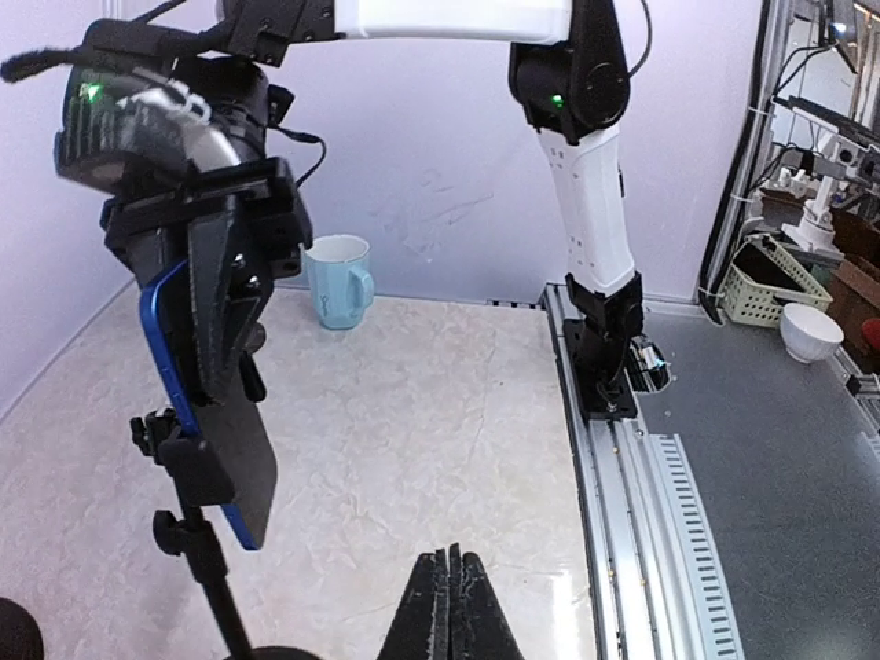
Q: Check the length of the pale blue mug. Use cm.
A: 12.8 centimetres.
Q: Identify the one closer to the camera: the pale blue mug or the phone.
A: The phone.
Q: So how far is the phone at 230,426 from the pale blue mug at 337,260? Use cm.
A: 40.3 centimetres.
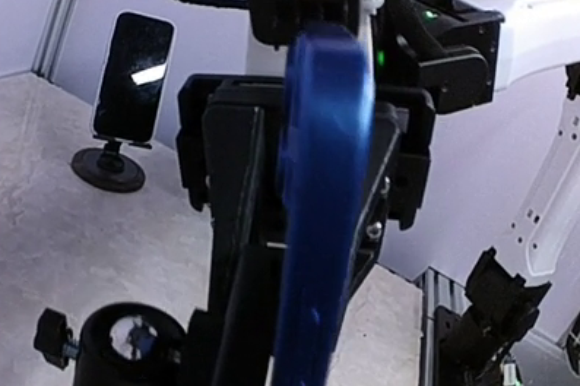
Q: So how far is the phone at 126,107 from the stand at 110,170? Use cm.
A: 8.8 centimetres.
